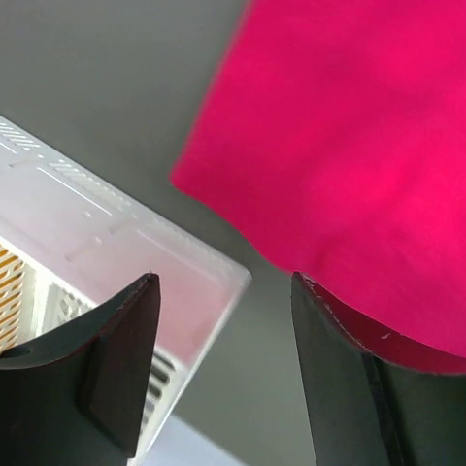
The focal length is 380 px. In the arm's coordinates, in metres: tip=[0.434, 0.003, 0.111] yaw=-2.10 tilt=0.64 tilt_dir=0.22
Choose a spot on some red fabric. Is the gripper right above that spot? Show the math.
Red fabric: pixel (357, 143)
Spot straight below the gripper: (289, 216)
Offset right in the picture ≈ 0.032 m
Offset up in the picture ≈ 0.043 m
Picture right, in the arm's axes = (cos(yaw), sin(yaw)) = (cos(-2.10), sin(-2.10)) = (-0.505, -0.863)
Picture up, in the arm's axes = (-sin(yaw), cos(yaw)) = (0.863, -0.505)
Move = offset right × picture right + offset up × picture up = 0.032 × (-0.505, -0.863) + 0.043 × (0.863, -0.505) = (0.021, -0.049) m
Goal = tip + move = (0.434, 0.003) + (0.021, -0.049) = (0.455, -0.046) m
Length of the move = √(0.021² + (-0.049)²) = 0.053 m
Lined up (within 0.02 m)? 0.053 ≥ 0.02, so no
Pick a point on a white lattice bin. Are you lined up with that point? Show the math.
White lattice bin: pixel (20, 240)
Spot straight below the gripper: (289, 216)
Offset right in the picture ≈ -0.115 m
Offset up in the picture ≈ -0.003 m
Picture right, in the arm's axes = (cos(yaw), sin(yaw)) = (cos(-2.10), sin(-2.10)) = (-0.505, -0.863)
Picture up, in the arm's axes = (-sin(yaw), cos(yaw)) = (0.863, -0.505)
Move = offset right × picture right + offset up × picture up = -0.115 × (-0.505, -0.863) + (-0.003) × (0.863, -0.505) = (0.055, 0.101) m
Goal = tip + move = (0.434, 0.003) + (0.055, 0.101) = (0.489, 0.104) m
Length of the move = √(0.055² + 0.101²) = 0.115 m
Lined up (within 0.02 m)? 0.115 ≥ 0.02, so no
